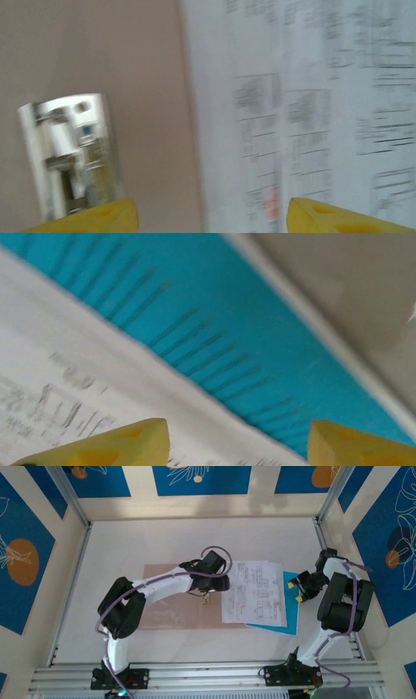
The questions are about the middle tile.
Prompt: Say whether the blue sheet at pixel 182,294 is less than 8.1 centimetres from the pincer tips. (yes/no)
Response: Yes.

